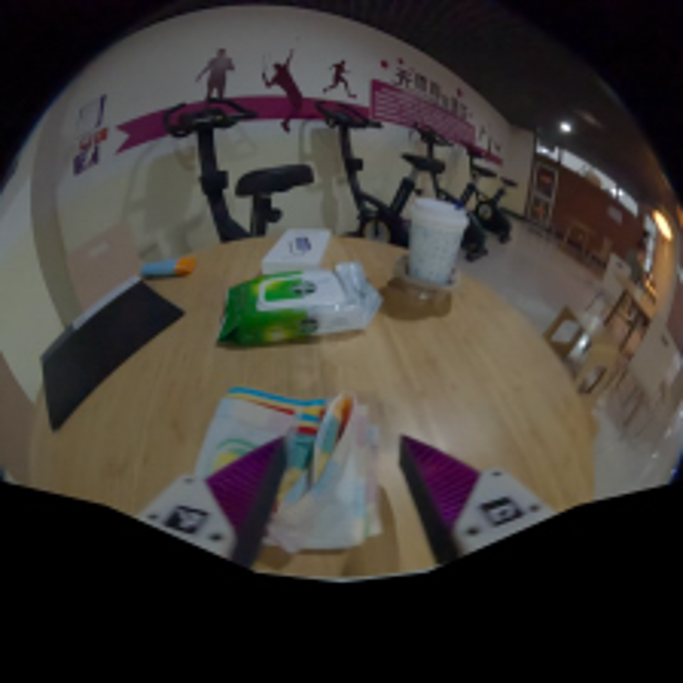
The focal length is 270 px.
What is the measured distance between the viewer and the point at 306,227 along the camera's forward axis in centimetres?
226.5

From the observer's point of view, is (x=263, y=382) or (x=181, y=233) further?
(x=181, y=233)

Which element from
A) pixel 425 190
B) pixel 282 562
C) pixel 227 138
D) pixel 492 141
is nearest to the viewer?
pixel 282 562

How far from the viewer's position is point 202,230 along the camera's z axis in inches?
64.77

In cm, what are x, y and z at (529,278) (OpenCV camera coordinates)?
(220.7, -72.6, 251.1)

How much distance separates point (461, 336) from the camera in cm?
35.5

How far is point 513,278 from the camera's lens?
246.2 cm

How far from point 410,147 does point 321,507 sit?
3355 mm

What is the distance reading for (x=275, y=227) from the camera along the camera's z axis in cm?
206.1

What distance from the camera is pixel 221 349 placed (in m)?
0.320

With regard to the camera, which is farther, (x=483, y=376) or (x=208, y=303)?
(x=208, y=303)

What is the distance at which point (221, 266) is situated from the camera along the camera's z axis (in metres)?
0.497

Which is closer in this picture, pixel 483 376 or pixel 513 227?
pixel 483 376

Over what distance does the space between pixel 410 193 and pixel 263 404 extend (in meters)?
1.832

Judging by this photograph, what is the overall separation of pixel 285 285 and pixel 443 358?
0.233 metres

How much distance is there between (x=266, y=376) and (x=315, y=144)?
2.253 meters

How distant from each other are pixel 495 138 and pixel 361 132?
13.698 ft

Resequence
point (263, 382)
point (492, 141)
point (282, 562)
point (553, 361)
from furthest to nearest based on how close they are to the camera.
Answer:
1. point (492, 141)
2. point (553, 361)
3. point (263, 382)
4. point (282, 562)

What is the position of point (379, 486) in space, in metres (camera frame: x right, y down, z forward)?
(0.032, 0.125, 0.203)

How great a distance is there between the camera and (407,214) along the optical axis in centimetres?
297.1

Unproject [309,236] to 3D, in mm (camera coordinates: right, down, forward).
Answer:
(-70, -226, 546)

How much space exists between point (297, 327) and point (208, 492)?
0.252 meters

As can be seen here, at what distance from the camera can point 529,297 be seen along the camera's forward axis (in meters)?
2.200
